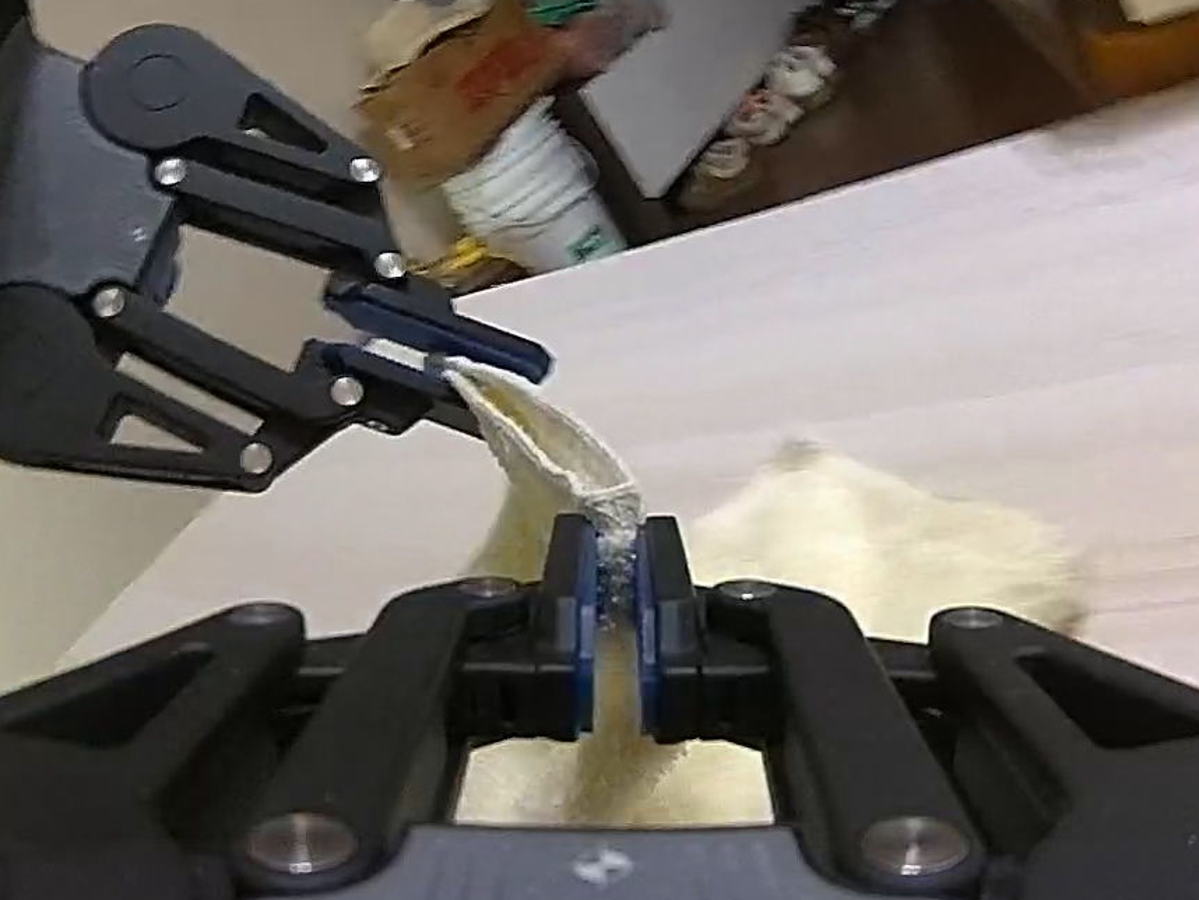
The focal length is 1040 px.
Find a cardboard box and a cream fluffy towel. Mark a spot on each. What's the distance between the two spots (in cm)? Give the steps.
Cardboard box: at (435, 113), depth ≈ 208.8 cm
Cream fluffy towel: at (847, 530), depth ≈ 26.7 cm
Gap across the image ≈ 60.9 cm
Depth gap = 208.8 - 26.7 = 182.1 cm
Straight-line distance = sqrt(gap across the image^2 + depth gap^2) = sqrt(60.9^2 + 182.1^2) = 192.0 cm
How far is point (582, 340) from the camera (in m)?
0.502
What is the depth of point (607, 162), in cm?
236.7
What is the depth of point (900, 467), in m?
0.281
